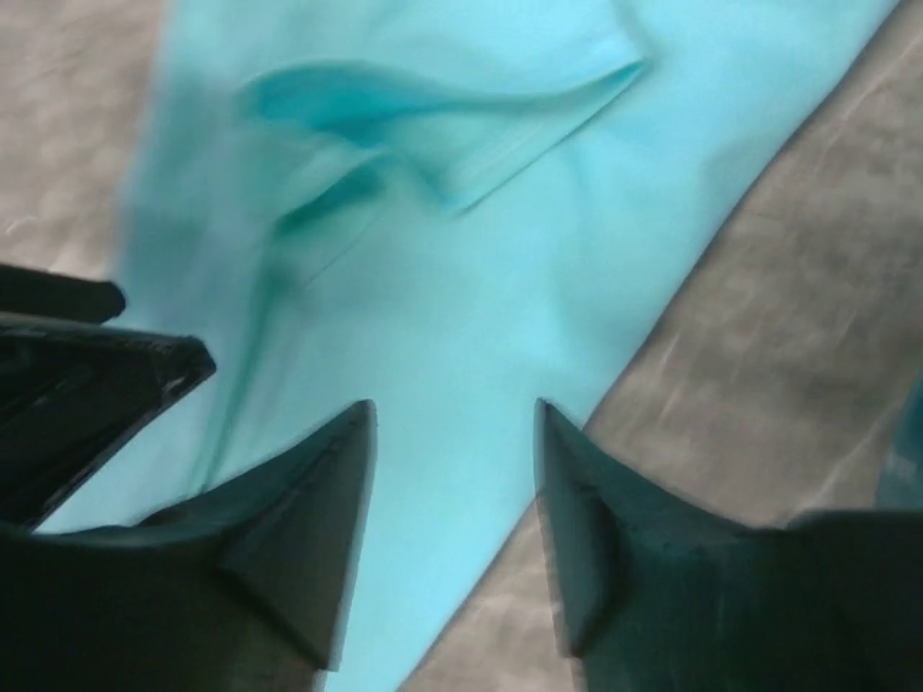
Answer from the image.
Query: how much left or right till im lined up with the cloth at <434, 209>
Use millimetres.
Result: 11 millimetres left
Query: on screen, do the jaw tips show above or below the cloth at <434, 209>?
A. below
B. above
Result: A
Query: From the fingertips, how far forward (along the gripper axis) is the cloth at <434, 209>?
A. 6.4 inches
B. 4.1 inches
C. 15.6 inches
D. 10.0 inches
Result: B
